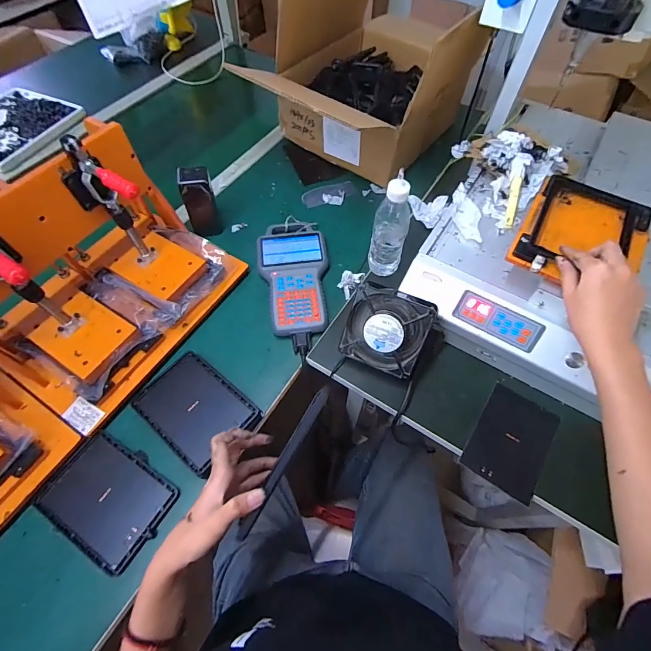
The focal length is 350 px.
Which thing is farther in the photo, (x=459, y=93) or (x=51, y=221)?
(x=459, y=93)

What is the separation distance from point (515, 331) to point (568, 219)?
18.5cm

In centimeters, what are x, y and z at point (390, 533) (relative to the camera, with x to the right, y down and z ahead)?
(11.1, 35.8, 60.3)

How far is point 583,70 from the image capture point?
1.403 meters

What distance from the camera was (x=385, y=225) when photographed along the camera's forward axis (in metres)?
0.600

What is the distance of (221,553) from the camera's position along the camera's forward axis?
0.570m

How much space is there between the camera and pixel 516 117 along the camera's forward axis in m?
0.706

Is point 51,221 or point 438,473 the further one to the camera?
point 438,473

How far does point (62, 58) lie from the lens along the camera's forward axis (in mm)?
1155

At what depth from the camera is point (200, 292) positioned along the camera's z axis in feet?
2.046

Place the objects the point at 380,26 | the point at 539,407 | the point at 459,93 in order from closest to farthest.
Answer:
the point at 539,407 < the point at 459,93 < the point at 380,26

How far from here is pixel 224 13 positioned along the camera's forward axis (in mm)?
1092

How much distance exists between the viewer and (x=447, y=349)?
582 mm

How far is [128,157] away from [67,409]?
0.397m

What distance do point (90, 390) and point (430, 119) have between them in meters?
0.842

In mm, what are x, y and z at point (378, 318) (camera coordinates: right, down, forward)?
(80, -10, 528)

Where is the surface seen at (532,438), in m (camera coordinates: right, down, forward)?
(0.307, 0.168, 0.519)

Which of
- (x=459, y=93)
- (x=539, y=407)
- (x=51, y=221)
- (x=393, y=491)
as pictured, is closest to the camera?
(x=51, y=221)

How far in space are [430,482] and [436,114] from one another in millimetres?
784

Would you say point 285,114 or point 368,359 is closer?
point 368,359

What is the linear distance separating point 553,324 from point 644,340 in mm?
115

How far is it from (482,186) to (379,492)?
589 mm

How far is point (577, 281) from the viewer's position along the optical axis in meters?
0.408
